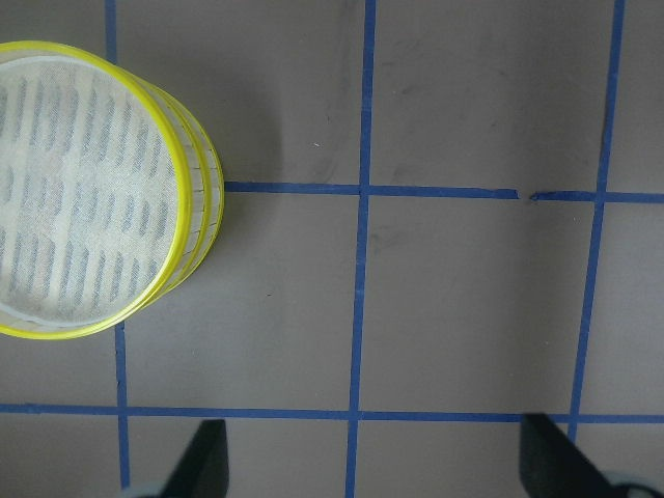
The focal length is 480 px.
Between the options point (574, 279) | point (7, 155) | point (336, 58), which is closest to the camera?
point (7, 155)

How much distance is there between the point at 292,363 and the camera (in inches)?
19.66

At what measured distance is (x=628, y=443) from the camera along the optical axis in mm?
521

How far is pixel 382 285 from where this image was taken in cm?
48.8

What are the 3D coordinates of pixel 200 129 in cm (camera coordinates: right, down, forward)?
(-12.8, -10.9, 44.5)

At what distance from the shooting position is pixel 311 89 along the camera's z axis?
457 millimetres

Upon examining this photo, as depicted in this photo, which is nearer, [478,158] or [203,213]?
[203,213]

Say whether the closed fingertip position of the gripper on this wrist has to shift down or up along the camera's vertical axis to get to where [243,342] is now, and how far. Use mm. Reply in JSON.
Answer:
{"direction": "down", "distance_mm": 40}

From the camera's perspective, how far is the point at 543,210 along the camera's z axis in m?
0.479

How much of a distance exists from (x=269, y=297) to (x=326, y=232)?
0.088 metres

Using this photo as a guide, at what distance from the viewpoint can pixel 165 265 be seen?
354 millimetres

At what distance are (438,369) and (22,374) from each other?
43.4 cm

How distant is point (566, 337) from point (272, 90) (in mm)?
390

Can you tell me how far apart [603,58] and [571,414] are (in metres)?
0.365

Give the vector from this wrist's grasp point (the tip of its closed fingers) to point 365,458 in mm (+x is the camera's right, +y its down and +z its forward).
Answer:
(19, 169, 358)

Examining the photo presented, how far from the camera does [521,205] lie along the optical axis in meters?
0.477

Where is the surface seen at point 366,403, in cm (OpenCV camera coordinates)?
(3.0, 16.6, 50.7)

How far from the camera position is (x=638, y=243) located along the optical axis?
1.593ft

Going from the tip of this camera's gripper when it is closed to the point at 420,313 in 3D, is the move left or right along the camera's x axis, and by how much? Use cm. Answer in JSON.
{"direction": "right", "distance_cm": 7.4}

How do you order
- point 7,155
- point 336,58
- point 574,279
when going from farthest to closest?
point 574,279 → point 336,58 → point 7,155

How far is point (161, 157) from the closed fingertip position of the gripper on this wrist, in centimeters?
29.5

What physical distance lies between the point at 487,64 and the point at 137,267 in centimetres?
36.6

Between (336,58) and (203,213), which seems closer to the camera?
(203,213)

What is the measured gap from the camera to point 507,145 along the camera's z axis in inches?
18.43

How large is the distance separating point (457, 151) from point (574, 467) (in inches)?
15.26

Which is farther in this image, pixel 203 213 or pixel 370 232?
pixel 370 232

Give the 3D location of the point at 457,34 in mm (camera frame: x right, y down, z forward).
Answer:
(112, -199, 451)
